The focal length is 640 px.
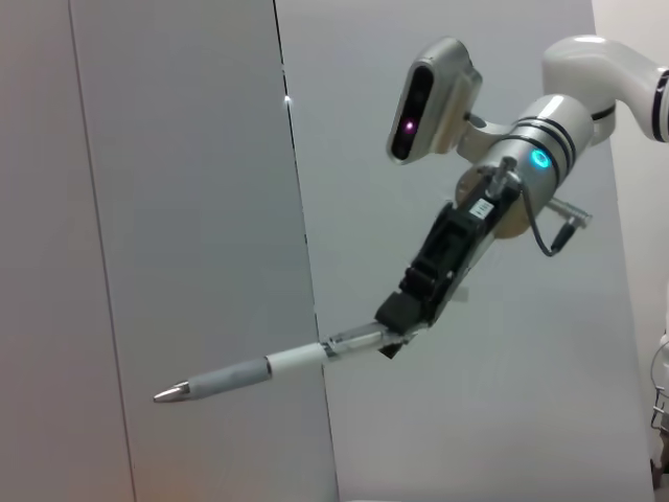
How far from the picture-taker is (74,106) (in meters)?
0.52

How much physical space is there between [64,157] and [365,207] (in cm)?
45.2

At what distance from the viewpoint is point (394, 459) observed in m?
0.87

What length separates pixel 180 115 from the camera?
65.3cm

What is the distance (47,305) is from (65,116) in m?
0.15

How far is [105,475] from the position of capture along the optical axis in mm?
496

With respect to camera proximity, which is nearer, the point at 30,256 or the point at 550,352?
the point at 30,256

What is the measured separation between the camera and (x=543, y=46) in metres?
0.79

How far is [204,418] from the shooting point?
0.62 metres

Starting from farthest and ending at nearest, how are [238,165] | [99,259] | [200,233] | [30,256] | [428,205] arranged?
[428,205] → [238,165] → [200,233] → [99,259] → [30,256]

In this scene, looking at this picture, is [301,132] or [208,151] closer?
[208,151]

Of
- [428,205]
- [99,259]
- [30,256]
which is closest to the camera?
[30,256]

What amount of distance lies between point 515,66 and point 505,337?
342 mm

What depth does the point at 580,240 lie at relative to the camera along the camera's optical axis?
2.578 feet

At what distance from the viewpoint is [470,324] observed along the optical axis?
2.728 ft

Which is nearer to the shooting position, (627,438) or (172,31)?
(172,31)

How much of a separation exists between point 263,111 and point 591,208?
1.401 ft

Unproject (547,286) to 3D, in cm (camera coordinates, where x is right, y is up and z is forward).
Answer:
(27.4, -4.0, 80.0)

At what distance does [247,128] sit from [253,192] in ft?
0.27

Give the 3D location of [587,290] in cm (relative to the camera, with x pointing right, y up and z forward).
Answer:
(31.9, -4.5, 78.6)

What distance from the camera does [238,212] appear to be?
2.419 feet

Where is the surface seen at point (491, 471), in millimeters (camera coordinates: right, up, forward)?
(213, -282, 832)

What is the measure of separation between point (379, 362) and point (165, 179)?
16.11 inches
